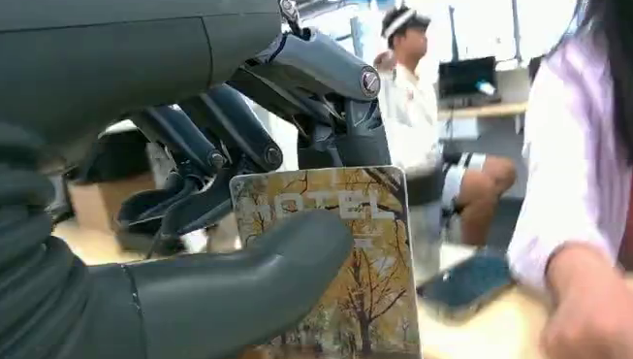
Let me know whether pixel (572, 265) is farther from the camera than 500 mm. (yes/no)
no
What's the z-distance of pixel (618, 299) from the camera?
275 mm
how far pixel (618, 299) from pixel (549, 174)
250 mm
Camera distance of pixel (125, 189)?
1018 mm
Work out how far pixel (501, 262) is from the camera's viewpoint.
463 mm
camera to pixel (549, 174) distance pls
495 mm
Check whether pixel (602, 99) lies at a greater depth than pixel (613, 330). (yes/no)
yes
